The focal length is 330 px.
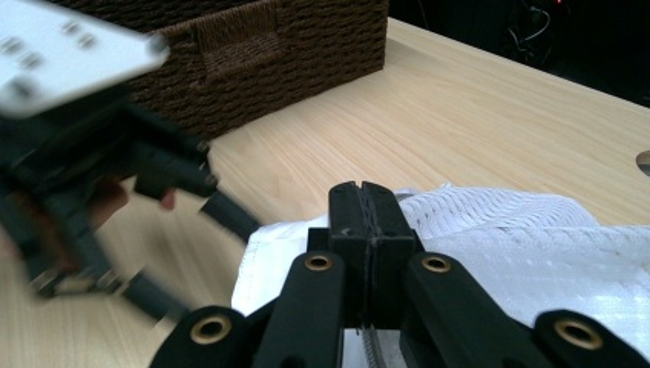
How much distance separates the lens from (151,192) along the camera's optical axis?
19.8 cm

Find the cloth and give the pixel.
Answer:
(523, 236)

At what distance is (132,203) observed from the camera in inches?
12.39

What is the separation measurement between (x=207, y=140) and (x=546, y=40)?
160.9 cm

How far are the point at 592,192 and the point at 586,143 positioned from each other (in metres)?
0.067

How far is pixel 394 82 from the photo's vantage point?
423mm

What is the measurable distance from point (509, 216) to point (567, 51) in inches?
61.25

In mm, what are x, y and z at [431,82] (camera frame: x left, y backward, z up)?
(-134, -416, 127)

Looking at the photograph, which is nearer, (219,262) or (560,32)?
(219,262)

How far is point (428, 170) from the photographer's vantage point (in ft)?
1.016

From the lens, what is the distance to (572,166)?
0.300 metres

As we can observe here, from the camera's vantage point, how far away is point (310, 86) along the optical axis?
1.319 ft

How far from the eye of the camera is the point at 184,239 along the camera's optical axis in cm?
28.0

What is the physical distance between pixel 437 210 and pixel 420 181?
0.224 ft

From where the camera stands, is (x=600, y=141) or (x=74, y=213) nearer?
(x=74, y=213)

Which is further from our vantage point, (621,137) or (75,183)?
(621,137)

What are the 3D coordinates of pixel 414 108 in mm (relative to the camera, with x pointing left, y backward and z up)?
(-103, -380, 86)

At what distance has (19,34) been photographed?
0.365ft
